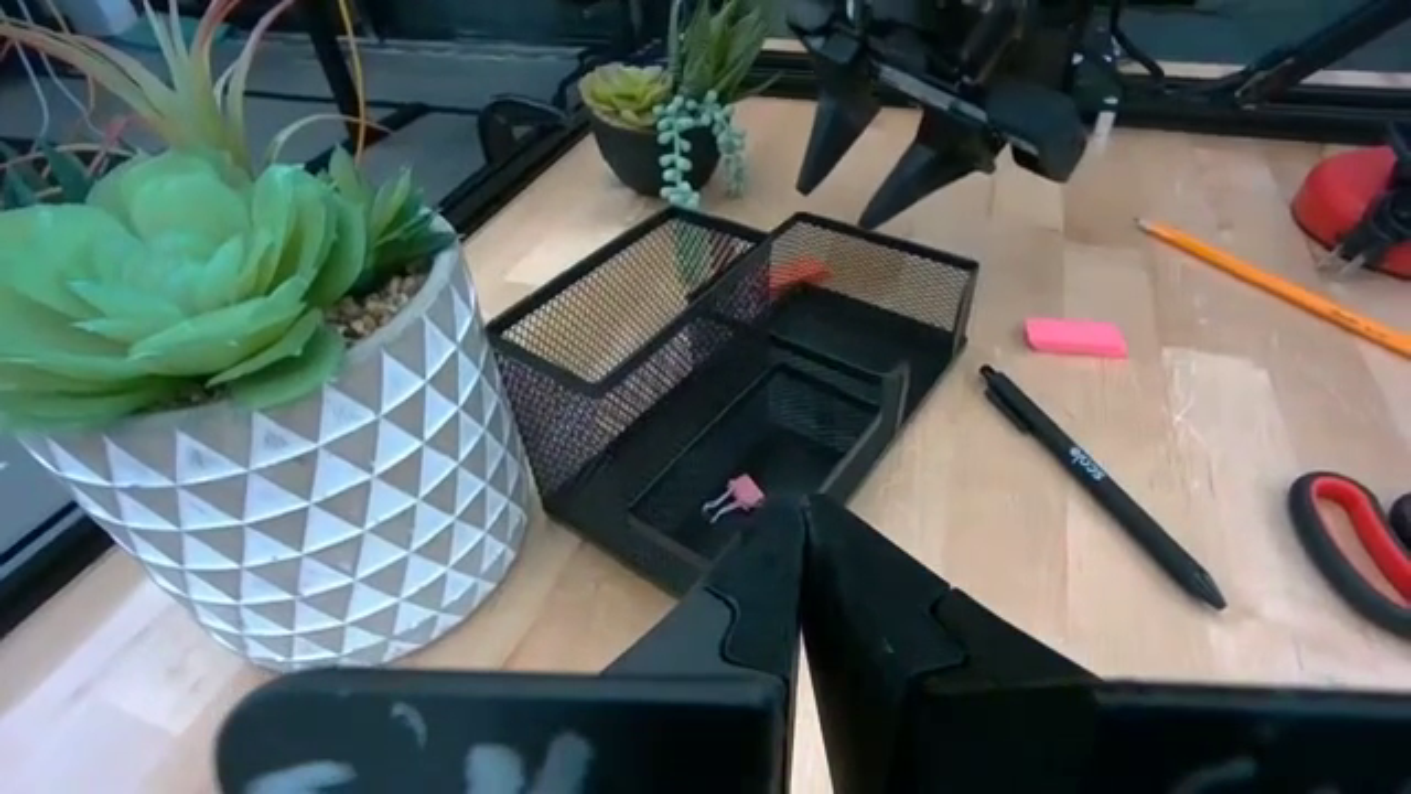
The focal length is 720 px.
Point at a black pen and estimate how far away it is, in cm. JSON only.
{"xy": [1006, 395], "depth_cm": 33.7}
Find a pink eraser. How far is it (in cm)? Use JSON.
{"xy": [1070, 338], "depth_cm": 36.8}
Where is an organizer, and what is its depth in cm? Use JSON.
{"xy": [728, 351], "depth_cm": 31.6}
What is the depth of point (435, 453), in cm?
21.9
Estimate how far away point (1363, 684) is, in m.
0.232
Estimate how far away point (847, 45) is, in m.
0.395
